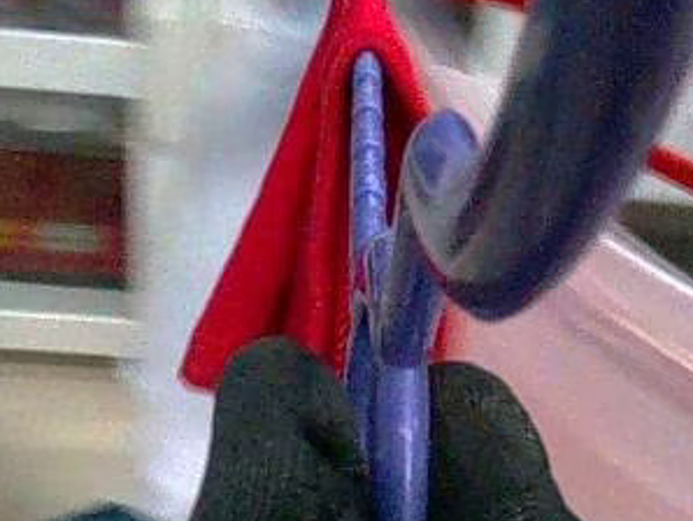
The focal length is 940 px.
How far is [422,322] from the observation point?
0.256 feet

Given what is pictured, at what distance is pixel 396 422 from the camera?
76 mm

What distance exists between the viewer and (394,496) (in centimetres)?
7.1

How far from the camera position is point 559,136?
66 mm

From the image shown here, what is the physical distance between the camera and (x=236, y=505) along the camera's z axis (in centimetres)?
6.5
